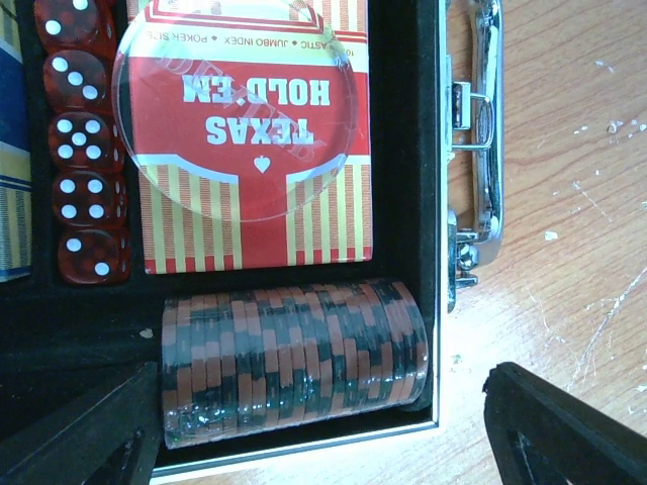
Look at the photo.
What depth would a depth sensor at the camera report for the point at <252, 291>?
11.2 cm
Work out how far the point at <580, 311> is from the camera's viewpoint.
17.5 cm
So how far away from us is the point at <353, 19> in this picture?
11.2 cm
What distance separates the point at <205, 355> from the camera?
9.5 cm
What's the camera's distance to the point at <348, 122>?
11.2 cm
